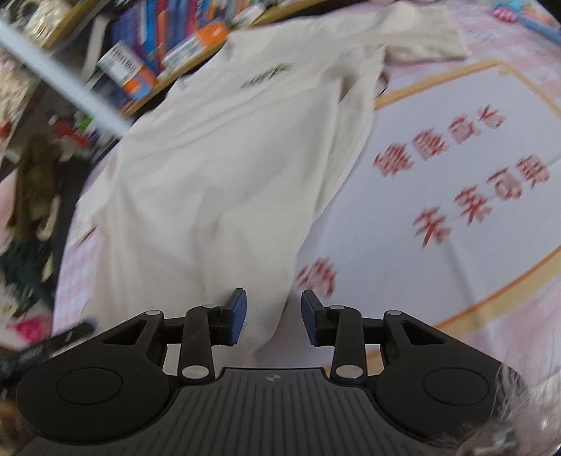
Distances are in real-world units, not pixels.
The spot at pixel <75, 273> and the spot at pixel <411, 381>: distance? -> Just about 0.526 metres.
Depth to the spot at pixel <75, 273>, please. -> Looks like 0.385 metres.
Need depth of the spot at pixel <191, 289> from the camera. -> Around 0.218 metres.
What distance separates the spot at pixel <177, 171> from the camera? -> 0.326 metres from the camera.
what is distance of the spot at pixel <189, 169> to the camera -> Its depth is about 0.311 metres.
Range to the spot at pixel <411, 381>? -> Roughly 0.047 metres from the viewpoint.
